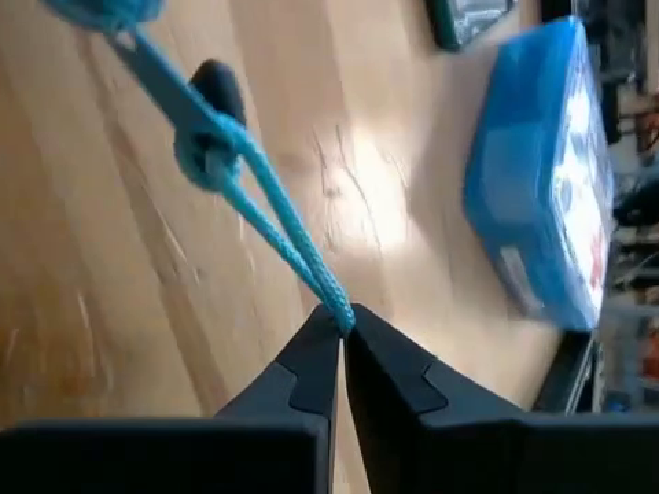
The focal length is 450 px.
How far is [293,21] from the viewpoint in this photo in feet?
0.456

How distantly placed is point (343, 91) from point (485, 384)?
0.205 m

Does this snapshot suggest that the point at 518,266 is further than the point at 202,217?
Yes

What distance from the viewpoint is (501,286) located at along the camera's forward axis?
0.300m

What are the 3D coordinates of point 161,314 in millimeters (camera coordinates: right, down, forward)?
(-40, 16, 104)

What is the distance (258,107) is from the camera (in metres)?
0.128

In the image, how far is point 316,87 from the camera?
5.82 inches

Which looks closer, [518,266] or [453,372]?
[453,372]

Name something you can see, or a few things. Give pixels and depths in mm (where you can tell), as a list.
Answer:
- black toggle (216, 84)
- blue drawcord (339, 316): 91 mm
- knot (205, 144): 75 mm

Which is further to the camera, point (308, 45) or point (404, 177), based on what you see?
point (404, 177)

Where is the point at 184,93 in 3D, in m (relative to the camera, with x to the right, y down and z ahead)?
(-0.024, -0.025, 0.072)

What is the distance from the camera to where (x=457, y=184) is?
24.0cm

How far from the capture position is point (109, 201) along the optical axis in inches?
3.69

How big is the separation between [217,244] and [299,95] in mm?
58

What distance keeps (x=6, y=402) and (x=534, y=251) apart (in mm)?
251

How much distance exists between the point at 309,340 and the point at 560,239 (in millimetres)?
205

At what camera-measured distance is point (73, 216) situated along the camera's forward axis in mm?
88

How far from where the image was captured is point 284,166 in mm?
136
